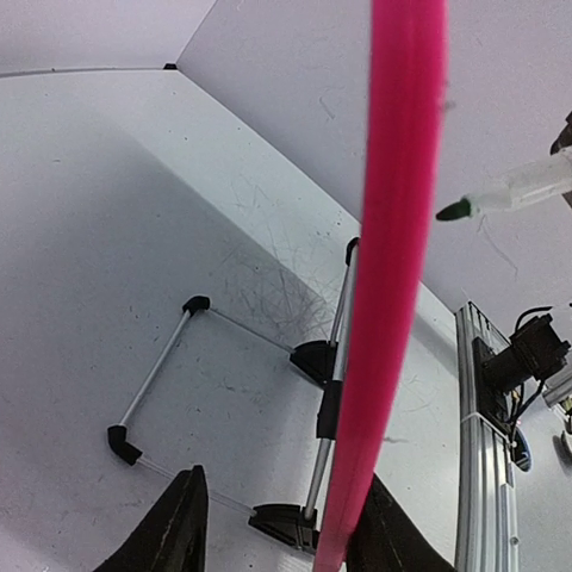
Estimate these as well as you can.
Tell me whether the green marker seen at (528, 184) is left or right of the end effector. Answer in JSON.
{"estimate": "right"}
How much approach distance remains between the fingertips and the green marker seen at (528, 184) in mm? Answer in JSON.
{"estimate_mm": 9}
